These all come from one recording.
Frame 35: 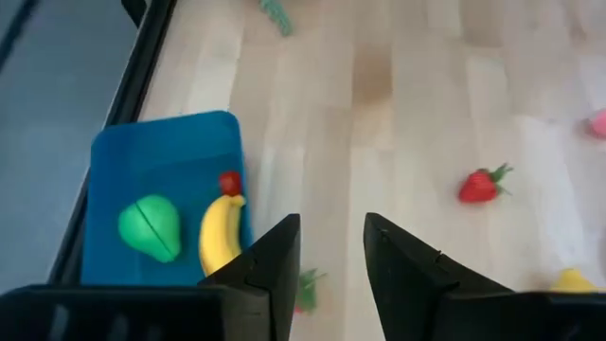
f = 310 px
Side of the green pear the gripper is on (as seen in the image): right
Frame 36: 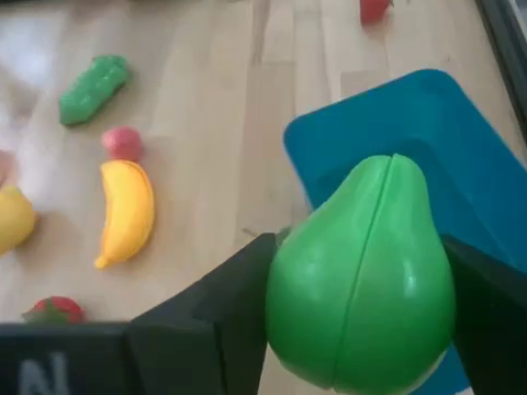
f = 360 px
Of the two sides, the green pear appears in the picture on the right.
